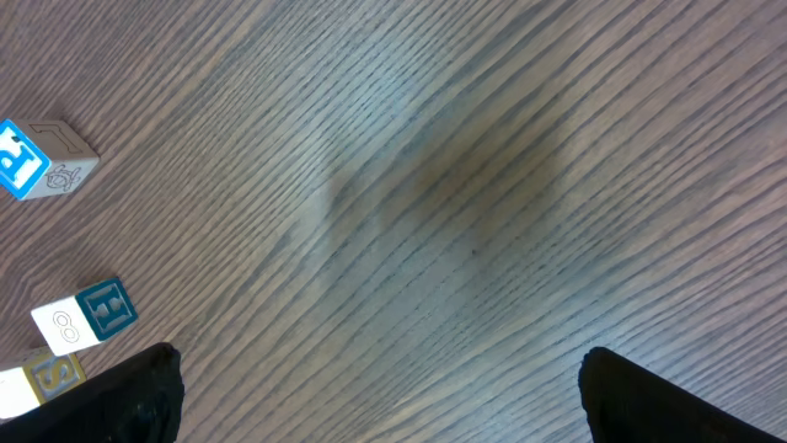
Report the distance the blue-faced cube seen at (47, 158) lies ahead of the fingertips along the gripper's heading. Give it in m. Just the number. 0.125
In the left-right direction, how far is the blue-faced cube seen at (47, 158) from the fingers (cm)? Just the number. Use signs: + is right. -17.7
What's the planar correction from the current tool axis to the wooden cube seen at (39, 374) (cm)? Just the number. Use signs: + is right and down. [-21.2, 11.3]
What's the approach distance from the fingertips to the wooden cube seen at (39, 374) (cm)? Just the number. 10.5
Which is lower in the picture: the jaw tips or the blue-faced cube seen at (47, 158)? the jaw tips
